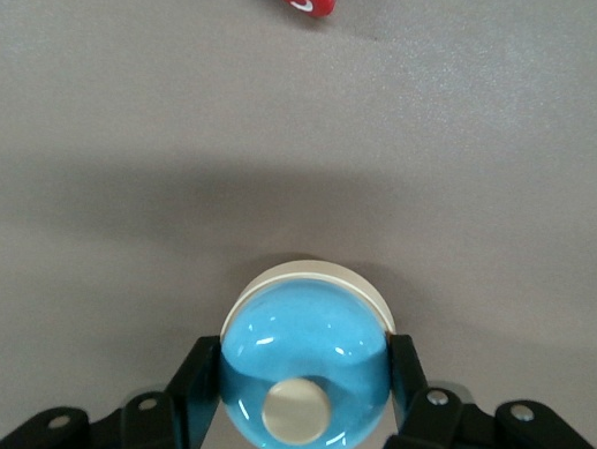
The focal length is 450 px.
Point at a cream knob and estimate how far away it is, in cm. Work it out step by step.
Location: (302, 382)
Endpoints: (262, 411), (330, 411)
Span in pixels = 330 - 262 = 68 px
Physical span ≈ 1.9 cm
Depth = focal length · physical span / span in pixels = 450 · 1.9 / 68 = 12.6 cm
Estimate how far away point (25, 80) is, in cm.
17.9
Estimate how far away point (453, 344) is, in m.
0.189
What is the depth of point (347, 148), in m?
0.179
